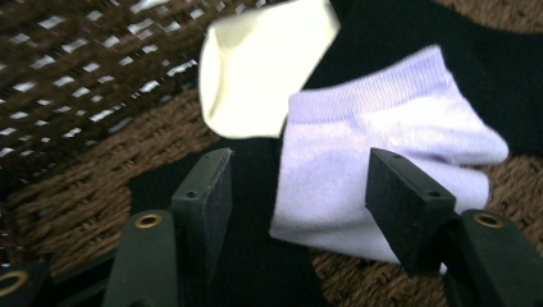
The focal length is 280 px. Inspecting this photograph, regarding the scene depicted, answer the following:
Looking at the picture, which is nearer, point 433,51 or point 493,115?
point 433,51

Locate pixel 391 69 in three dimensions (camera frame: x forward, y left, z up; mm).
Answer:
(122, -53, 37)

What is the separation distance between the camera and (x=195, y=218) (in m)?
0.07

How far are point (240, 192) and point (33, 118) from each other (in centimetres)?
10.8

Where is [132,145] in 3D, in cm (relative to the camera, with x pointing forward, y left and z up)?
(16.2, 8.1, 0.5)

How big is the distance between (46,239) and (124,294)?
142mm

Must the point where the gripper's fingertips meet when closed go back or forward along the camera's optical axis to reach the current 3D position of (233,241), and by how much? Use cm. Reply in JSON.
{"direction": "forward", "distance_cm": 2.1}

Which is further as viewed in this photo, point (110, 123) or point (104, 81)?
point (110, 123)

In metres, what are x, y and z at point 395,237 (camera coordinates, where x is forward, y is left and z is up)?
(0.079, -0.035, -0.024)

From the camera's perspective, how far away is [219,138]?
0.516 ft

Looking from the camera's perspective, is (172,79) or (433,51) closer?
(433,51)

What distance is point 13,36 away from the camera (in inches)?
4.15

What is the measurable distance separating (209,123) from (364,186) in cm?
8.3

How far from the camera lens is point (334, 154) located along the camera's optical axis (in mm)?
116

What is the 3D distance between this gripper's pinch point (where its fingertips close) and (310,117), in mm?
30

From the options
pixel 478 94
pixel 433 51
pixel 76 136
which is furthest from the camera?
pixel 76 136

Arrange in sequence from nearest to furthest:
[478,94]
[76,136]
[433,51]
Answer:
1. [433,51]
2. [478,94]
3. [76,136]

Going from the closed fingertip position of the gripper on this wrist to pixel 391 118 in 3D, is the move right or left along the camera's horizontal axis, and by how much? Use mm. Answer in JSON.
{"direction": "right", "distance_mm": 42}

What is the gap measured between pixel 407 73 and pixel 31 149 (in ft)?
0.64

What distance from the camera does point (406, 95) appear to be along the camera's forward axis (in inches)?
4.72

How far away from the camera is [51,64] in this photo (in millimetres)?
120

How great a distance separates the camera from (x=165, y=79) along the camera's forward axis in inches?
6.53

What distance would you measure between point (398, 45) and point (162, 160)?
0.446 feet

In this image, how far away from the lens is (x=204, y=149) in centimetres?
15.3

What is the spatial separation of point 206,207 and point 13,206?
15.1 cm

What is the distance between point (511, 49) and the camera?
0.503 ft

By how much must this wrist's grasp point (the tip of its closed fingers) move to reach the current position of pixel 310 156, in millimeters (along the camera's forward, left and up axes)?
(5, -7, 6)
